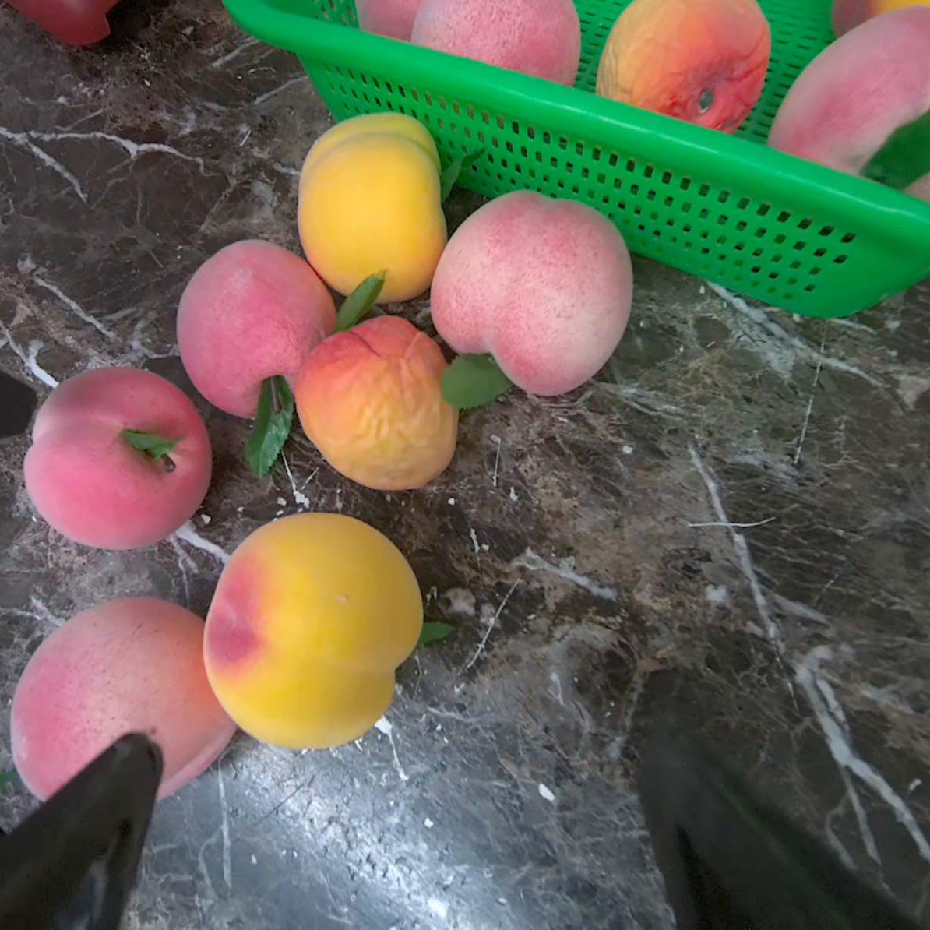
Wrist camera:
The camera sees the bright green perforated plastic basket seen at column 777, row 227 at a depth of 198 millimeters.
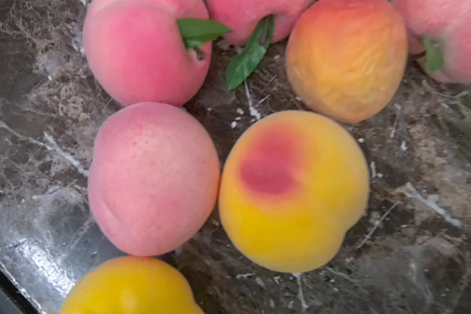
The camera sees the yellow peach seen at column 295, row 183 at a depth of 154 millimeters.
